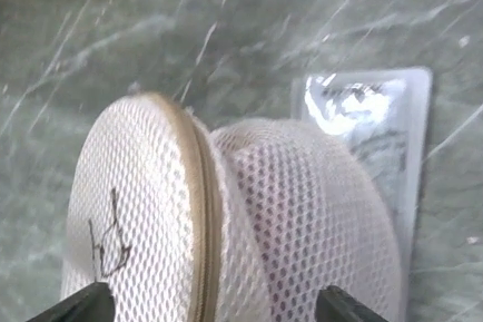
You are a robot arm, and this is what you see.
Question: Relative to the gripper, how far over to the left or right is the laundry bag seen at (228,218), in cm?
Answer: right 0.4 cm

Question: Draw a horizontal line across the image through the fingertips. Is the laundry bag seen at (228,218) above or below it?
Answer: above

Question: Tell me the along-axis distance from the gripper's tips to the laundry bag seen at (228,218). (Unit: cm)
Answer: approximately 3.1 cm

